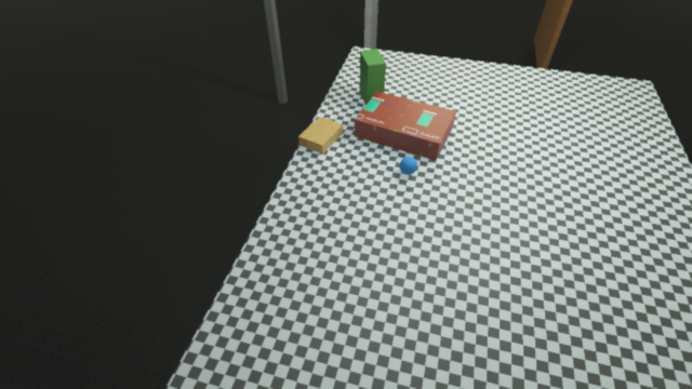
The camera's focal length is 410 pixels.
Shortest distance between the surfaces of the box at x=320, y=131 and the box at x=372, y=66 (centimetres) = 12.6
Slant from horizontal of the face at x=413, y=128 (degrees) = 0
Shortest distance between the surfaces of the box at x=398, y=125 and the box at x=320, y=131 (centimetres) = 3.0
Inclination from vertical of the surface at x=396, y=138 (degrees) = 0
